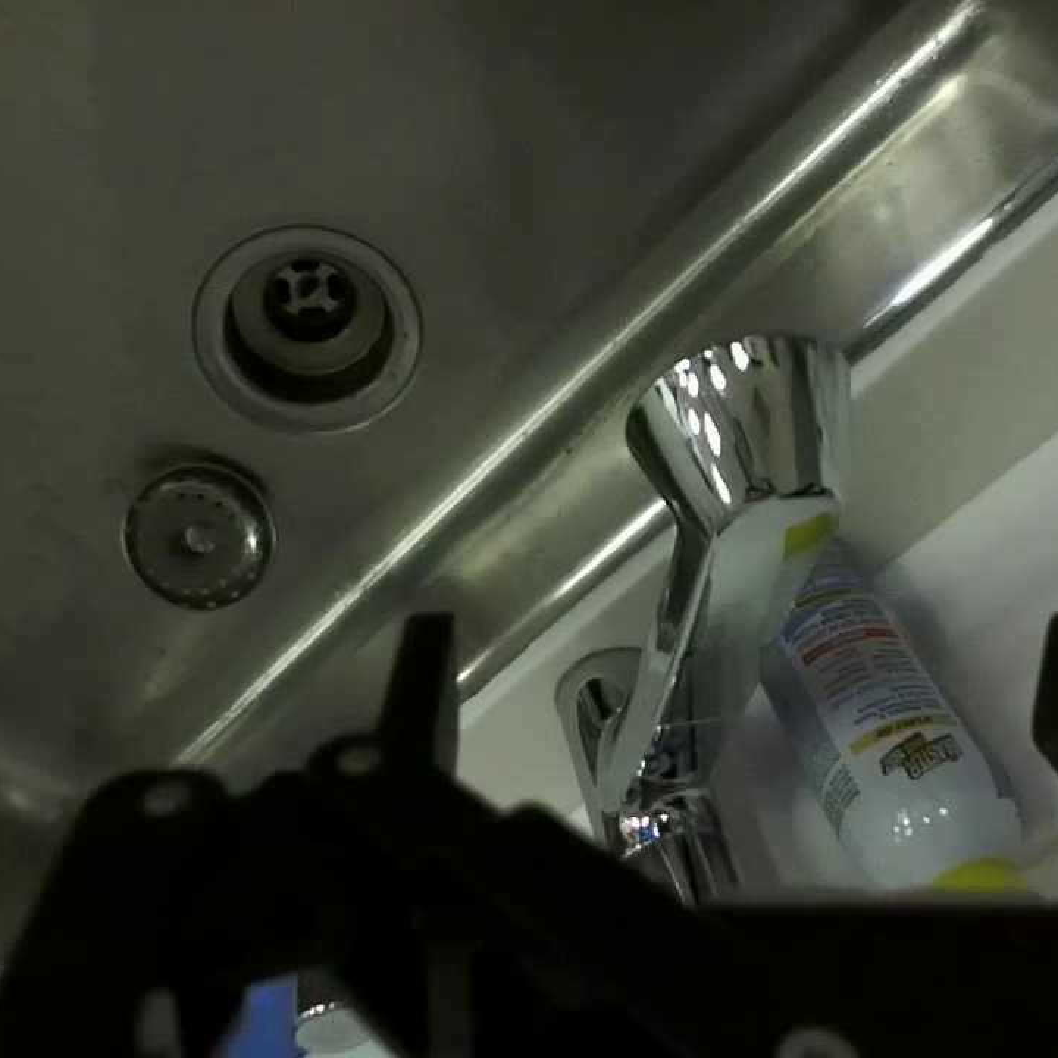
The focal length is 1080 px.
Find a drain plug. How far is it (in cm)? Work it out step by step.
Position in the image: (197, 526)
Edge pixels: (155, 478), (243, 594)
Span in the image = √((243 − 155)² + (594 − 478)²) = 146 px
Actual span ≈ 7.8 cm
Depth = focal length × actual span / span in the image = 1080 × 7.8 / 146 = 57.7 cm
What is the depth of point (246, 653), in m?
0.66
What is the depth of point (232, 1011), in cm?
11.1
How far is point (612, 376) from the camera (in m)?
0.56
